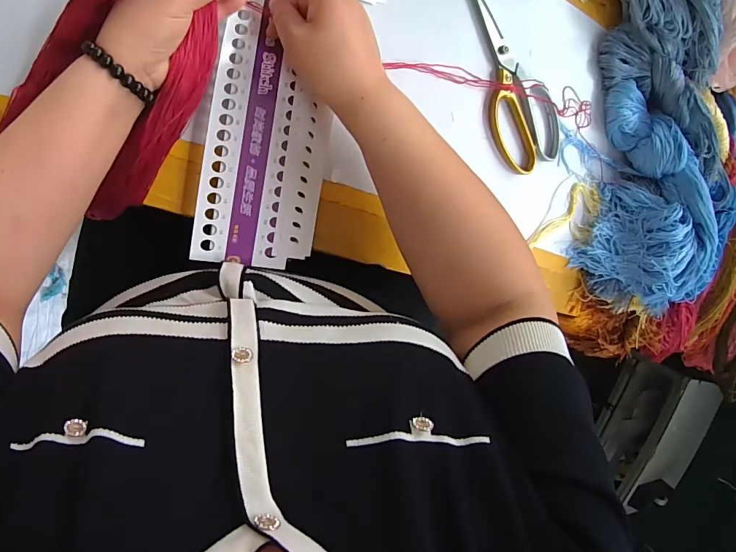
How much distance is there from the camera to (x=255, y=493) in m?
0.200

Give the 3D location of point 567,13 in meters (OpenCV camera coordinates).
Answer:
(0.281, -0.309, 0.469)

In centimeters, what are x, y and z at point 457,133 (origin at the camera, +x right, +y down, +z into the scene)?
(9.6, -14.0, 44.1)

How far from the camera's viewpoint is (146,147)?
1.000 feet

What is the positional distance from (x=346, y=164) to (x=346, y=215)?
4.7 centimetres

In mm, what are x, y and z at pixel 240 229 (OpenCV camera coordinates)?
(-110, -40, 379)

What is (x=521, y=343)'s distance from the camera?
308 mm

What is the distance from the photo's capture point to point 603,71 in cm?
49.6

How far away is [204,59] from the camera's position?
29.1cm

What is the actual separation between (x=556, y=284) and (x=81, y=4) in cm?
57.0

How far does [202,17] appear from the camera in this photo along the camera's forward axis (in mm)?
269

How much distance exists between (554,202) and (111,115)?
46.9cm

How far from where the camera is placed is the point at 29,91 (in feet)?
0.881

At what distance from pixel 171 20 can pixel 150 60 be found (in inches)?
1.26

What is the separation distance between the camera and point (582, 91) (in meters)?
0.491

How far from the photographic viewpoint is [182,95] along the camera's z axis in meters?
0.293

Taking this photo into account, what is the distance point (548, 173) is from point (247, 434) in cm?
42.6
